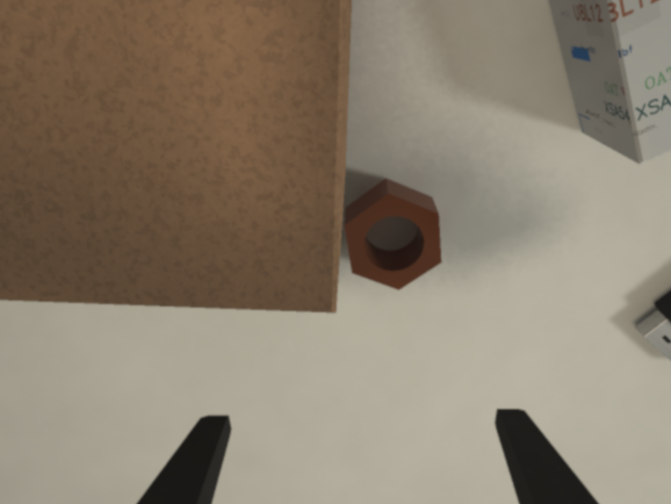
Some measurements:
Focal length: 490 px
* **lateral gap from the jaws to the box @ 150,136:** left: 3 cm
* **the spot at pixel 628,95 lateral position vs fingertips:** right: 7 cm
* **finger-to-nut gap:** 7 cm
